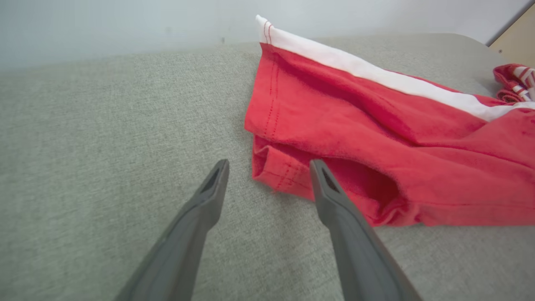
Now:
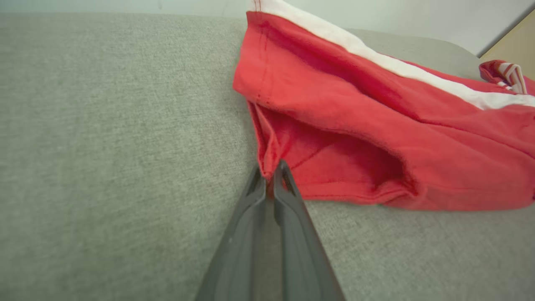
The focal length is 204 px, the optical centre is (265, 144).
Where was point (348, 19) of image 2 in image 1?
[356, 29]
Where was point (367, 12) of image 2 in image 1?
[375, 20]
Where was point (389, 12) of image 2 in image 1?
[397, 18]
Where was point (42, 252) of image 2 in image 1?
out of view
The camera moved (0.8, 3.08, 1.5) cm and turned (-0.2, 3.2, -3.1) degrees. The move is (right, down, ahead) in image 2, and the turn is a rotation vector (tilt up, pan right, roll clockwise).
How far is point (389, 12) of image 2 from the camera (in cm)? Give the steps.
In image 1: (397, 18)
Lens distortion: too large to triangulate
Depth ≈ 47.9 cm
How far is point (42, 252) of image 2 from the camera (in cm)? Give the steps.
In image 1: out of view, so can't triangulate
Depth ≈ 6.0 cm
